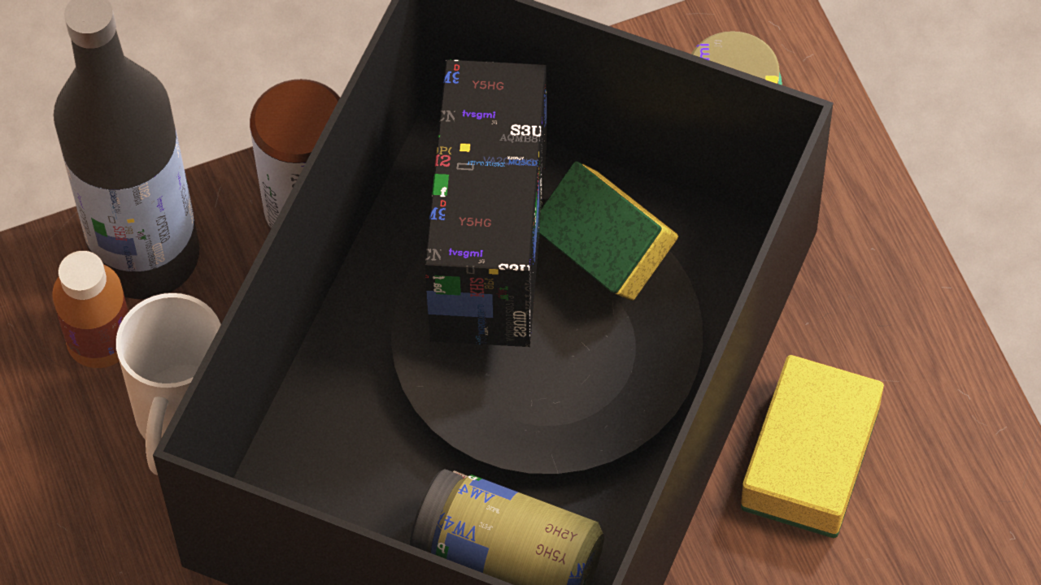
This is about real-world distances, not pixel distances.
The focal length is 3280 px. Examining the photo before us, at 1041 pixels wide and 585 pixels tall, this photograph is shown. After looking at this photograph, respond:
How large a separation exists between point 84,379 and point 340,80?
1253 millimetres

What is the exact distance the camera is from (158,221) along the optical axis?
219.2 centimetres

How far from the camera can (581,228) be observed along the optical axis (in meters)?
2.23

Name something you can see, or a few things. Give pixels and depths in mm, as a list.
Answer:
- plate (568, 374): 2232 mm
- bottle (124, 159): 2111 mm

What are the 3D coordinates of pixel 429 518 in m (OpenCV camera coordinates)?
(-0.059, 0.147, 2.123)

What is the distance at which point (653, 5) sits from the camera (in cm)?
349.9

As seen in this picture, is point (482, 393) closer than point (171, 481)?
No

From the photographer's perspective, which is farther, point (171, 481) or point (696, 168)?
point (696, 168)

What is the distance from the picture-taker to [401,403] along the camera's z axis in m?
2.23

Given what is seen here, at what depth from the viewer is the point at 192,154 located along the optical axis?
341.9 cm

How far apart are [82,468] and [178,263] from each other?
0.515 feet

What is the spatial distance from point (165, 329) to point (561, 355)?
0.885 ft

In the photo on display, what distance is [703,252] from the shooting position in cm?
228.1

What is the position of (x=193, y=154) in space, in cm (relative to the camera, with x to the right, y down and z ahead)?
(-34.1, -14.4, 341.9)

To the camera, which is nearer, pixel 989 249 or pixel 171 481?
pixel 171 481

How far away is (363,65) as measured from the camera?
2.16 metres

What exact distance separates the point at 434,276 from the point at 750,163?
0.829 ft

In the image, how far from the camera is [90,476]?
2209mm
